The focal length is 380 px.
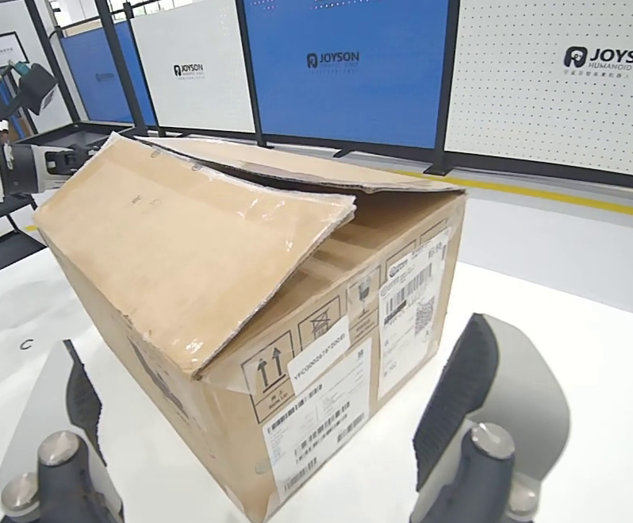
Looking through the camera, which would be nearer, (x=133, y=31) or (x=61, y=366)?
(x=61, y=366)

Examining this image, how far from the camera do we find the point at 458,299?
440mm

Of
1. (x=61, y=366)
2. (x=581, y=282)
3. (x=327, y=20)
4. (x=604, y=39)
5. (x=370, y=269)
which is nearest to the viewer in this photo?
(x=61, y=366)

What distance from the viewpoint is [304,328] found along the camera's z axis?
0.683 feet

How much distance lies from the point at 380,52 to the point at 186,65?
1770mm

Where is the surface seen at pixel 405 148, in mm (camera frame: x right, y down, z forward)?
(563, -702, 2616)

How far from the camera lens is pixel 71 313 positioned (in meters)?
0.481

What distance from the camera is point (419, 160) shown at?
8.523 ft

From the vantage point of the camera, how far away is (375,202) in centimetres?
29.3

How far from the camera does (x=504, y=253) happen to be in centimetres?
167.9

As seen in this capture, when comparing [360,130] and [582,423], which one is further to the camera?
[360,130]

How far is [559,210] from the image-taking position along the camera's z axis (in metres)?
1.964

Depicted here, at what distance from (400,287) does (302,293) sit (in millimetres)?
91

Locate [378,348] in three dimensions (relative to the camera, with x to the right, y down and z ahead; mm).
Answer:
(44, 67, 282)

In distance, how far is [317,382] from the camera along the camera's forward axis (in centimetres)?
23.7

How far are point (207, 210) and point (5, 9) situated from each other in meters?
4.105

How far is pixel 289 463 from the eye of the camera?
247 millimetres

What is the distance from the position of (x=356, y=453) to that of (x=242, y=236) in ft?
0.656

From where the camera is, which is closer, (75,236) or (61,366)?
(61,366)

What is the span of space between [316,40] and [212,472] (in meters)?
2.818

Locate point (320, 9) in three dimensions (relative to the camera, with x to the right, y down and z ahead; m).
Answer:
(0.013, -1.545, 2.501)

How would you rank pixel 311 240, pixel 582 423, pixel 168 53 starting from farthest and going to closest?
pixel 168 53
pixel 582 423
pixel 311 240

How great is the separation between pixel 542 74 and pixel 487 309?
2114mm
